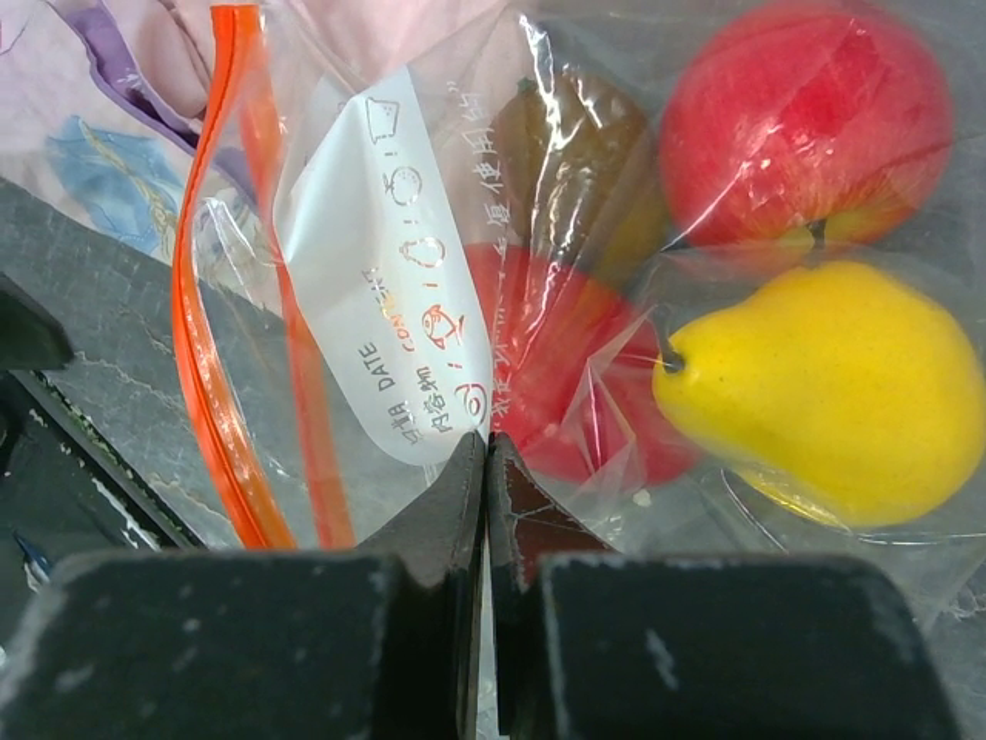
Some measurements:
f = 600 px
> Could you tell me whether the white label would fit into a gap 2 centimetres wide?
no
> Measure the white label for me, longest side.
8 centimetres
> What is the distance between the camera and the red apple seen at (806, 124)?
16 centimetres
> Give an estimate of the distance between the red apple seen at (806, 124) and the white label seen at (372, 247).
12 centimetres
